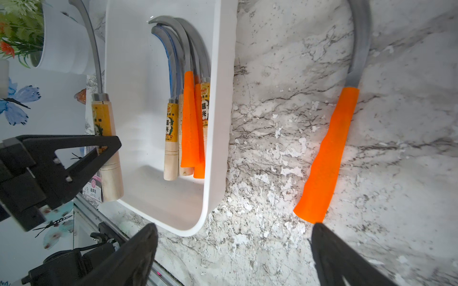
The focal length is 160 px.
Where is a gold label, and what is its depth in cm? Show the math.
Location: (172, 106)
Edge pixels: (171, 141), (172, 103)
Span in pixels = sqrt((172 - 171)^2 + (141 - 103)^2) = 38 px
Real span: about 6.2 cm
Distance = focal length * real span / span in pixels = 160 * 6.2 / 38 = 26.1 cm
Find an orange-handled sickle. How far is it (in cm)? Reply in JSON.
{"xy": [310, 209], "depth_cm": 18.1}
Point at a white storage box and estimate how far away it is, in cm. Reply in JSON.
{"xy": [175, 204], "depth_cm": 26.8}
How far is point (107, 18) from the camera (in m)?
0.261
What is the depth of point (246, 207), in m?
0.240
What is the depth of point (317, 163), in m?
0.181
